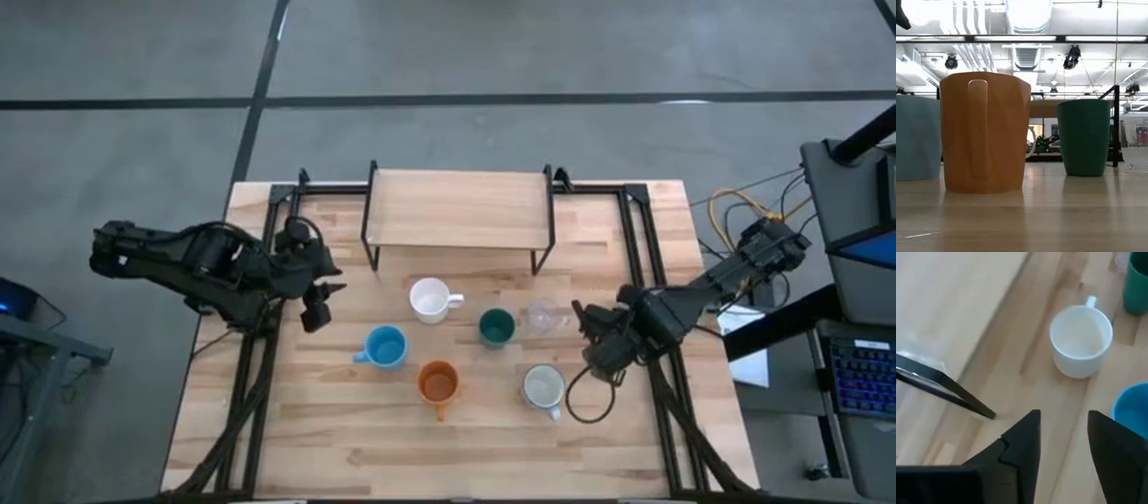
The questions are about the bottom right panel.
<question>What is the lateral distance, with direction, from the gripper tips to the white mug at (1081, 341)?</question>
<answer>5.0 centimeters right.</answer>
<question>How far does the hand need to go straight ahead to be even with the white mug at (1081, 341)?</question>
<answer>27.8 centimeters.</answer>
